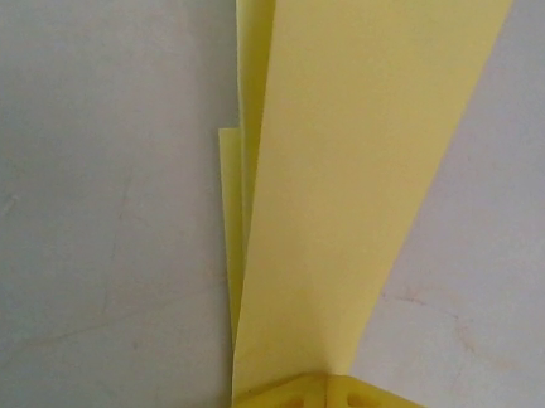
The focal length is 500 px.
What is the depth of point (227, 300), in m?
0.08
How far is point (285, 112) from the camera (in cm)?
7.8
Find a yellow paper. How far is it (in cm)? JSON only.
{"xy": [228, 136], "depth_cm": 7.7}
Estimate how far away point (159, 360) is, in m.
0.08
